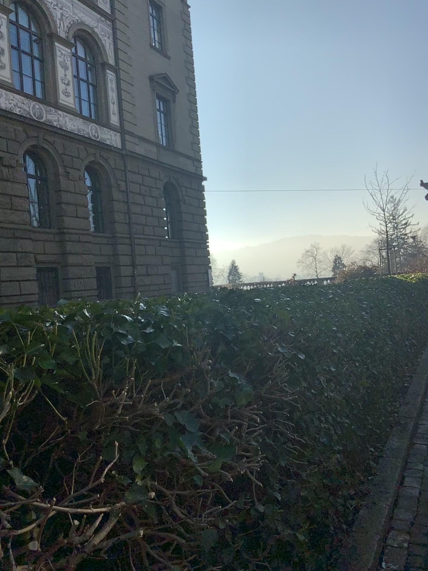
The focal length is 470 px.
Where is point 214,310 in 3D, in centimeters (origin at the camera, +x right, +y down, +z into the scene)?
(0, 12, 190)

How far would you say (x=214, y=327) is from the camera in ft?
5.96

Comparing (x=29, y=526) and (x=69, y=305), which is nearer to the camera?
(x=29, y=526)

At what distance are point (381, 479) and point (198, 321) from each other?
2332mm

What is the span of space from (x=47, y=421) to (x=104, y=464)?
0.19 m

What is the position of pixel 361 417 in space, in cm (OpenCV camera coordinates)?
(122, 114, 392)

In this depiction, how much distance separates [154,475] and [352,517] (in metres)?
1.89

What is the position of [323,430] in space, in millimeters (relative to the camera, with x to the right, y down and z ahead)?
(610, 836, 2627)

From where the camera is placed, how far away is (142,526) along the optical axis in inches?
46.9

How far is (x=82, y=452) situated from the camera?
1.14m

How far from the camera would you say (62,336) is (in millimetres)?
1149

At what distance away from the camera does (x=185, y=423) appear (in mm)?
1434

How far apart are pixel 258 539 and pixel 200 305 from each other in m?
0.86

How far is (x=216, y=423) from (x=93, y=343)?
655 mm

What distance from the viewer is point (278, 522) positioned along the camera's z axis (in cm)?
177

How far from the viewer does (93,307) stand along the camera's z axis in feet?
4.14

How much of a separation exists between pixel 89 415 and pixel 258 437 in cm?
84

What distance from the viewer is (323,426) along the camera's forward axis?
2.62 metres

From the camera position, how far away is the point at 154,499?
137cm
